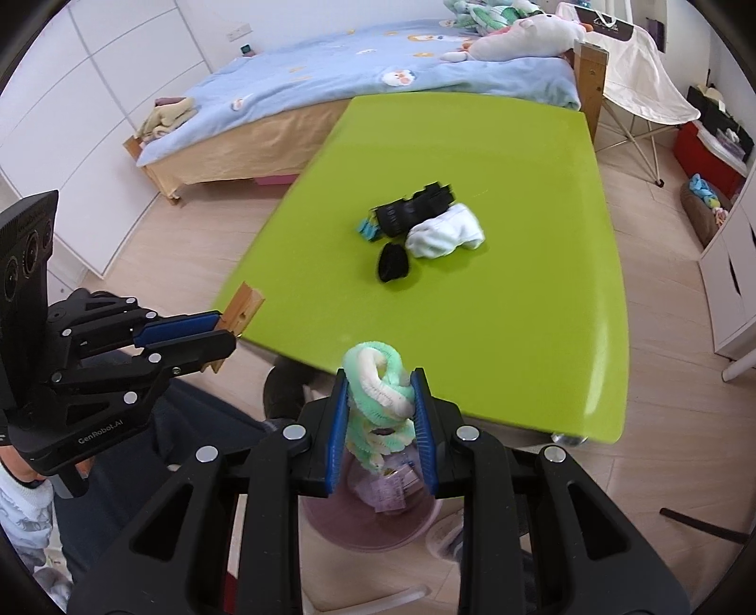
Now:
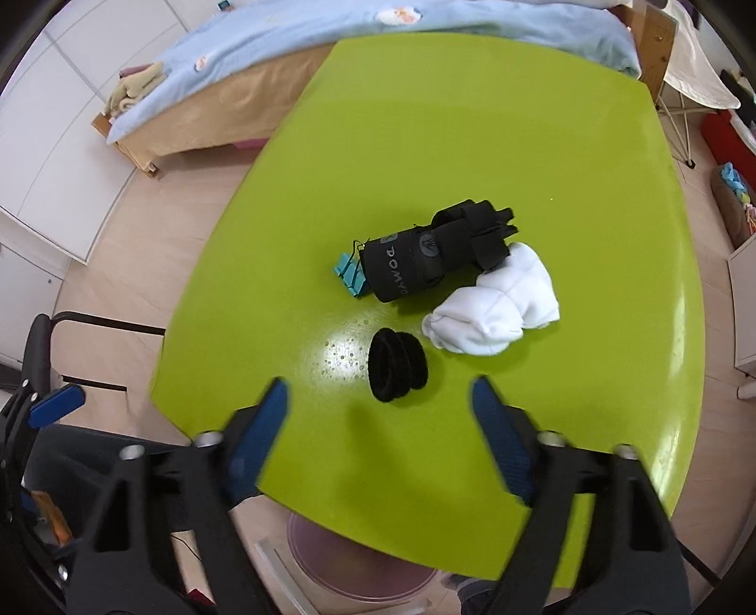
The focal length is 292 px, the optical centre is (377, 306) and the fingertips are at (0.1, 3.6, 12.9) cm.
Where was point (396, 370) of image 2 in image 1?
[392, 260]
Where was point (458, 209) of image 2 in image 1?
[424, 189]
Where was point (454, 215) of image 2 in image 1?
[422, 192]
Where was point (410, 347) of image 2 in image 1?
[400, 249]
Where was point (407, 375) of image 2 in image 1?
[397, 264]
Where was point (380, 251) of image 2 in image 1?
[385, 211]
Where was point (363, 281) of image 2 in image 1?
[375, 230]
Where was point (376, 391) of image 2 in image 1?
[381, 276]
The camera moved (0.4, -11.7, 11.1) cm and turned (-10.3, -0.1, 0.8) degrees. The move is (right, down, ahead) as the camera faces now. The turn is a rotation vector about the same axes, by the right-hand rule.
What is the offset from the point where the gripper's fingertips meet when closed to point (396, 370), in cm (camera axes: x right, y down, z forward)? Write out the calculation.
Match in image 1: (392, 260)
Lens distortion: small
With the camera's turn undone = (392, 260) rotated by (10.3, 0.1, -0.8) degrees = (392, 204)
Parallax in y = 204 - 370 = -166 px
Pixels from centre = 204 - 306 = -102 px
Depth = (focal length × move down - pixels from centre × move ahead) / parallax = (292 × (-11.7) - (-102) × 11.1) / (-166) = (-3416.4 - (-1132.2)) / (-166) = -2284.2 / (-166) = 13.8 cm
Right of the camera = (x - centre x) × depth / focal length = (396 - 377) × 13.8 / 292 = 0.9 cm
Down from the camera = (y - centre y) × depth / focal length = (370 - 306) × 13.8 / 292 = 3.0 cm
Offset = (right, down, depth) - fingertips = (0.9, 3.0, 13.8) - (0.1, 3.6, 12.9) = (0.8, -0.6, 0.9) cm
Between the fingers? maybe
